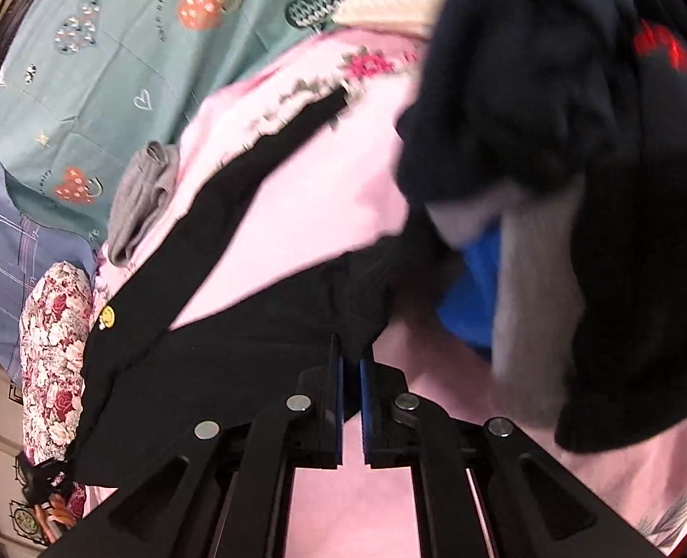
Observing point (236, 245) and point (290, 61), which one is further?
point (290, 61)

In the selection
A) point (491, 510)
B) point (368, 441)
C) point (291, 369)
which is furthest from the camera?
point (291, 369)

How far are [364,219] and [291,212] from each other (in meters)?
0.087

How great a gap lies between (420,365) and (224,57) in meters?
0.652

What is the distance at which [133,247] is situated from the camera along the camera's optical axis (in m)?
0.491

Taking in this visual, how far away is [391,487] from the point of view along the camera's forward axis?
138 mm

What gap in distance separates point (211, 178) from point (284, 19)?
1.405 feet

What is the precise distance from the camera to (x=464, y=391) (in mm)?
145

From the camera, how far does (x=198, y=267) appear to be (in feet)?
1.076

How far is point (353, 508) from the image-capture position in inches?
5.52

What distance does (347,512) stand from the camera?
14.0cm

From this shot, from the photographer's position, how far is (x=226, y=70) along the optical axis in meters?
0.478

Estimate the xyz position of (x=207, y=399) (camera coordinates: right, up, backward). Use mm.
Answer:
(-122, -108, -236)

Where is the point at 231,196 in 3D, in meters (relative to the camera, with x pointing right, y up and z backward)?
(-0.131, 0.096, -0.326)

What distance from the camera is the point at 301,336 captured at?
0.214 metres

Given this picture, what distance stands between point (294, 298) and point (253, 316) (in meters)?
0.045

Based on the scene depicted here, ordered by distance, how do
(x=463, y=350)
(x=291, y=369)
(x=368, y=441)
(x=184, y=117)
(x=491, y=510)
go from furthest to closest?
(x=184, y=117) → (x=291, y=369) → (x=463, y=350) → (x=368, y=441) → (x=491, y=510)

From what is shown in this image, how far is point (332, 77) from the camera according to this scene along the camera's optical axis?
0.373 m

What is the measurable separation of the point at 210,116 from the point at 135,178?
19.2cm

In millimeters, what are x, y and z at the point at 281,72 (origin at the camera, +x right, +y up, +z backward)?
(-119, 383, -459)

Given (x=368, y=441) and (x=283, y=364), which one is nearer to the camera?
(x=368, y=441)

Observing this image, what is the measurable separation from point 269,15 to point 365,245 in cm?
57.2

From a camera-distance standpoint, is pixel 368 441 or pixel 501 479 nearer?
pixel 501 479
